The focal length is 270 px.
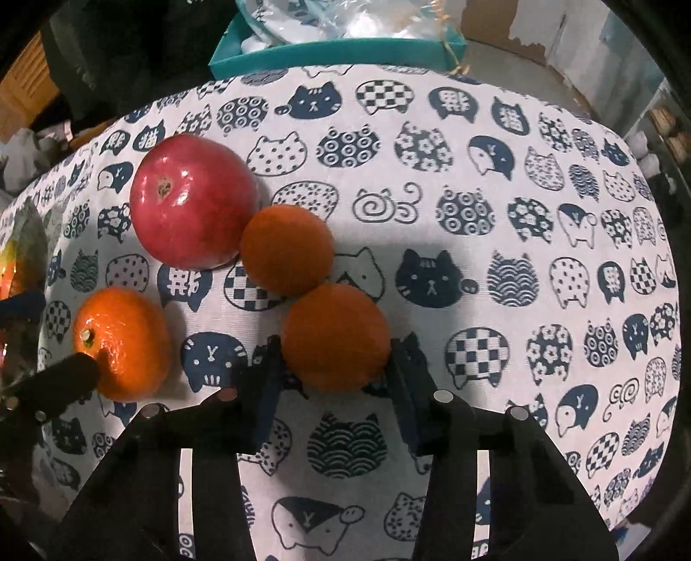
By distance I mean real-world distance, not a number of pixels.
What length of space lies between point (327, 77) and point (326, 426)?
0.743 feet

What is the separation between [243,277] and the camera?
0.143m

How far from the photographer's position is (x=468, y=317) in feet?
0.421

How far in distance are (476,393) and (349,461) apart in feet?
0.239

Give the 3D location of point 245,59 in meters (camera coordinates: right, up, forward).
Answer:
(-0.111, 0.278, 0.237)

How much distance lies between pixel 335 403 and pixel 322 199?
112 mm

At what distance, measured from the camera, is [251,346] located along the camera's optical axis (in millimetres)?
133

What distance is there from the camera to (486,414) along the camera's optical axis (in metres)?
0.068

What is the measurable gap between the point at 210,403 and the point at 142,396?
0.066m

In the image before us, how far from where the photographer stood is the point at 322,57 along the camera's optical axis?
24.7 cm

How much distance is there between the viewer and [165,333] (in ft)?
0.378

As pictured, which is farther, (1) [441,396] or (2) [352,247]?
(2) [352,247]

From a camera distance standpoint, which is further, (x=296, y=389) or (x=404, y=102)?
(x=404, y=102)

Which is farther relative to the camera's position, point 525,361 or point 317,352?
point 525,361

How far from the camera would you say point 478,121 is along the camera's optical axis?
14.7 centimetres

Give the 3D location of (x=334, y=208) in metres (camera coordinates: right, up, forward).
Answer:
(0.000, 0.041, 0.149)

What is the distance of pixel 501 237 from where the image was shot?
0.138 metres

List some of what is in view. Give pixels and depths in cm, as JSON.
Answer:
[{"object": "desk", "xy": [497, 143], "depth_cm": 14.7}, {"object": "red apple", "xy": [192, 201], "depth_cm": 9.9}]
